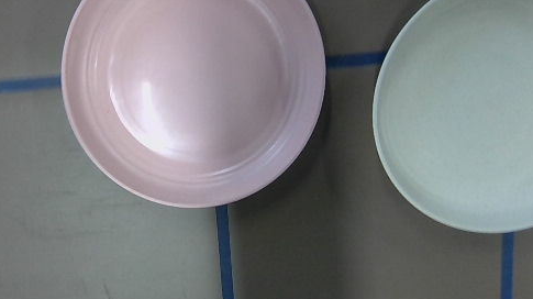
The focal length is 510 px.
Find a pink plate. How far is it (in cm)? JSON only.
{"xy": [196, 72], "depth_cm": 40.5}
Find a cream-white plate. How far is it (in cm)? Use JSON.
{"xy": [474, 104], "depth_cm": 40.0}
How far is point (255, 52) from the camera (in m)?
0.401
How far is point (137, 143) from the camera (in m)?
0.416
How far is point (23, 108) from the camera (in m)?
0.414
